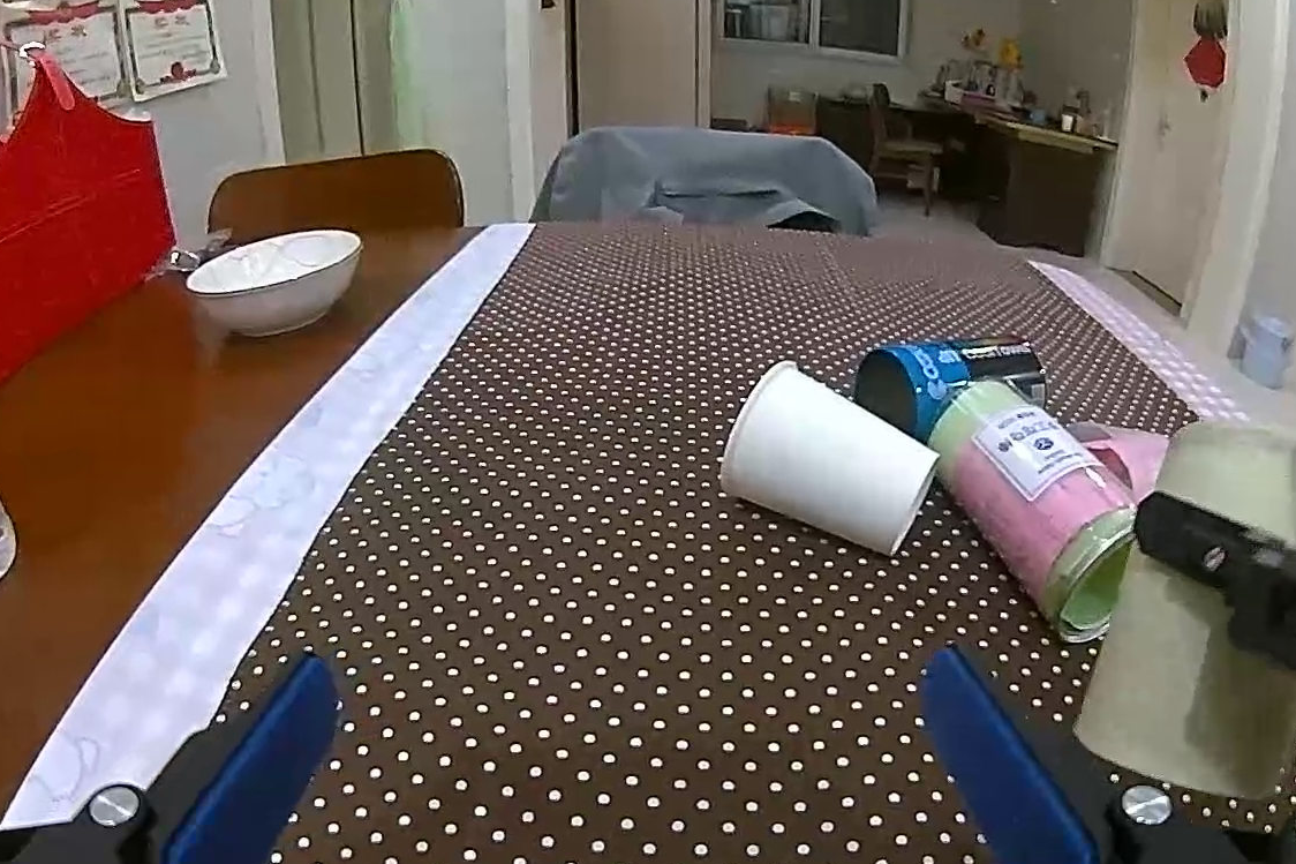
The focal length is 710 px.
Would lifting the blue-black can at x=948, y=378 straight up in the picture leave it on the left side of the image?
No.

From this camera angle, which side of the white paper cup at x=822, y=472 should you search to find the pink-green cup at x=1041, y=506: right or left?
Right.

Which word wrongly describes where the white paper cup at x=822, y=472 is relative to the pink-green cup at x=1041, y=506, left or right?
Right.

Scanning the photo from its right edge to its left, does the centre come before or after the red bag at x=34, y=256?
Before.

If something struck the blue-black can at x=948, y=378 on its left as seen in the photo, would the blue-black can at x=948, y=378 move toward the middle or the edge of the frame?
The edge.

